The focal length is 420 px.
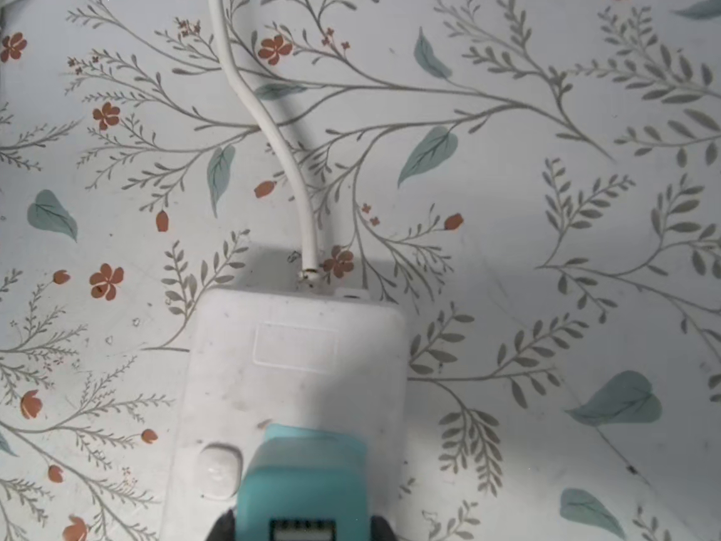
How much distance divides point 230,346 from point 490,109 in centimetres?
14.8

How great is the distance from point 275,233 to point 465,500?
4.99 inches

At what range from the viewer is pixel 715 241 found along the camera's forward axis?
7.29 inches

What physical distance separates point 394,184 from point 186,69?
119mm

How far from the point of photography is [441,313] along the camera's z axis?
0.178 m

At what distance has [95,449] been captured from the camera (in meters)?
0.163

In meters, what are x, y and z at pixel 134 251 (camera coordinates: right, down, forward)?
(-0.105, -0.009, 0.185)

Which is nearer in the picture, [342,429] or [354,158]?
[342,429]

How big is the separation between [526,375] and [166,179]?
0.177 m

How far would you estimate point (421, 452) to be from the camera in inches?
6.48

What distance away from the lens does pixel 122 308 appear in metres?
0.179

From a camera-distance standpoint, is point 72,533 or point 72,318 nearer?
point 72,533

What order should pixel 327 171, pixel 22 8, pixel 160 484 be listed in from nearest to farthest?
pixel 160 484 → pixel 327 171 → pixel 22 8

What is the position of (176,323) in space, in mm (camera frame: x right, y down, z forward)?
(-82, 22, 177)

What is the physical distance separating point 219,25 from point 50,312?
147 mm

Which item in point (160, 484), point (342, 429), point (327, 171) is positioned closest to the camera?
point (342, 429)

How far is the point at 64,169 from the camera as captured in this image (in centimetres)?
19.6

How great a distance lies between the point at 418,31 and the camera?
0.211 m

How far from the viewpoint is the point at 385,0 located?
8.50 inches

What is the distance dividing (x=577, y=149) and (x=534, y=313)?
6.9 cm

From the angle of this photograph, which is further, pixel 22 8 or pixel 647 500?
pixel 22 8

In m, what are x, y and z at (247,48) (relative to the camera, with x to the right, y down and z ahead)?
(-0.057, -0.103, 0.211)

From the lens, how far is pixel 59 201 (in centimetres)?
19.2
